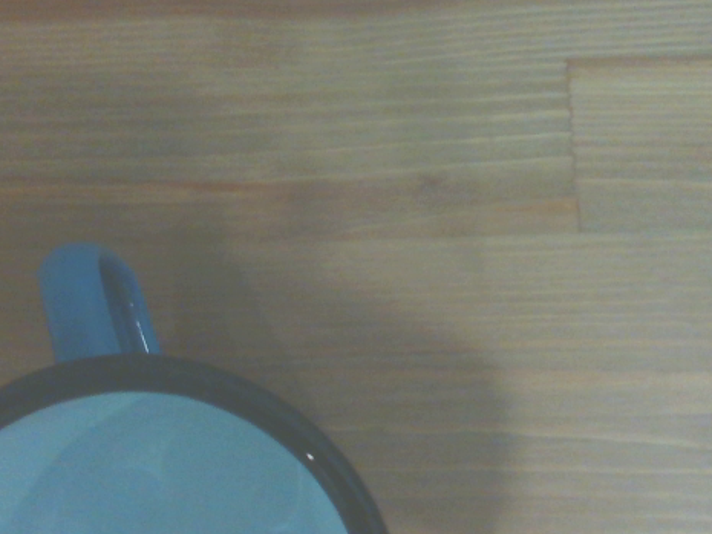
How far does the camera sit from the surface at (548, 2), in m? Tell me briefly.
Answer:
The z-distance from the camera to the surface at (548, 2) is 0.234 m.
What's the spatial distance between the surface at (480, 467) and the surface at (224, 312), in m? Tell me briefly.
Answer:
distance from the surface at (480, 467) to the surface at (224, 312) is roughly 0.072 m
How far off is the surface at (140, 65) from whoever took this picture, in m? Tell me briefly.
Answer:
The range from the camera to the surface at (140, 65) is 0.234 m.
